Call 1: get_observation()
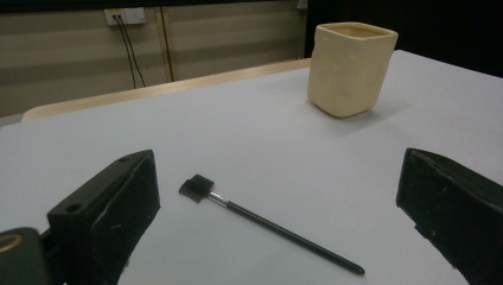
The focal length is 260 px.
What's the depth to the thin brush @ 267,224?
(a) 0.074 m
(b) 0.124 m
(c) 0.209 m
c
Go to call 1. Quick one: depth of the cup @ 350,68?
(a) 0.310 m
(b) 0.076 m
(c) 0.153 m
a
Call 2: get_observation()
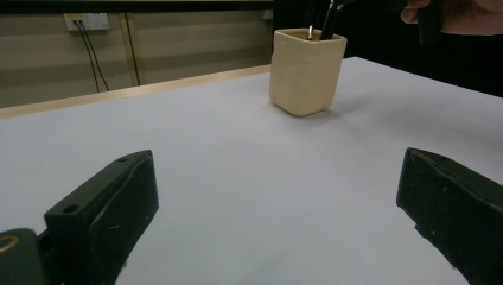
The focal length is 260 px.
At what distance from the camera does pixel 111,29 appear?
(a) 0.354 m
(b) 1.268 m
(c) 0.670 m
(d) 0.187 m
b
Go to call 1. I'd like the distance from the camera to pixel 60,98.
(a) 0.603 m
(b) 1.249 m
b
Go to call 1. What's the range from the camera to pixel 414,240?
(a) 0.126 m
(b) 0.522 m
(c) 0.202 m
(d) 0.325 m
c
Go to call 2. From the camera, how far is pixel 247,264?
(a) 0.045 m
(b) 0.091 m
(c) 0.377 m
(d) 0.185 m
d
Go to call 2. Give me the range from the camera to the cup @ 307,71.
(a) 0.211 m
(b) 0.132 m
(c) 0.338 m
c
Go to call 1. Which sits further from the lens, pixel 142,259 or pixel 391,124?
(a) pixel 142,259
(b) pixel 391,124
b
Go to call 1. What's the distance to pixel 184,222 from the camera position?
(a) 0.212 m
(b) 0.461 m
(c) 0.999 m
a
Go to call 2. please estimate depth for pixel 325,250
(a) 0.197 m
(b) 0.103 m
a
